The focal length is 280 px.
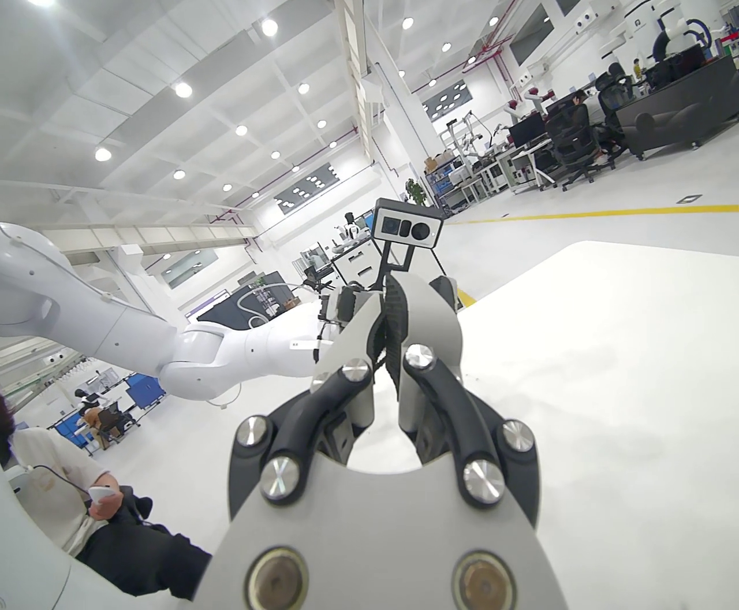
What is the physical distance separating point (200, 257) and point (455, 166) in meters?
5.582

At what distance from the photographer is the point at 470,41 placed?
16.111 feet

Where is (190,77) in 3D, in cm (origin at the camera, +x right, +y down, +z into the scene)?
(-207.3, -239.0, 288.0)

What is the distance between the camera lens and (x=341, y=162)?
5.943 m

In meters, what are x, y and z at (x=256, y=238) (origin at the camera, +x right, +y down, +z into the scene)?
(-2.627, -1.175, 6.067)

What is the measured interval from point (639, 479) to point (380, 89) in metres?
4.831

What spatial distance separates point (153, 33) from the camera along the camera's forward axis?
2230mm

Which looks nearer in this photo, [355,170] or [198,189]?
[198,189]

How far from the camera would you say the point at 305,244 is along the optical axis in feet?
19.417

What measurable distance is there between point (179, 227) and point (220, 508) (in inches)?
215.88

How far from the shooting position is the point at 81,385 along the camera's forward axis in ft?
12.522

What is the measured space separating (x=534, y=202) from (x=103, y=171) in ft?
19.386

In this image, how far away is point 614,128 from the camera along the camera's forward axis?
316.7 centimetres

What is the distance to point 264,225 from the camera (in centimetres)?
607.4

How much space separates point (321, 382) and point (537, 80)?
6712 mm

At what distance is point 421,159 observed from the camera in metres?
4.477

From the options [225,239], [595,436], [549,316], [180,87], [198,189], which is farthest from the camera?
[225,239]

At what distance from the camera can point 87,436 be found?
12.738 feet

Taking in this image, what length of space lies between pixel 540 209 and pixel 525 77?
3390 millimetres

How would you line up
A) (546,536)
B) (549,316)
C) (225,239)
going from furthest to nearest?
(225,239) → (549,316) → (546,536)

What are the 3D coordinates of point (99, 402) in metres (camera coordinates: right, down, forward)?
(-4.260, 1.719, 3.881)

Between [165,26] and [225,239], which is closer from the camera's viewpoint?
[165,26]

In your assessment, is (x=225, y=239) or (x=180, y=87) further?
(x=225, y=239)
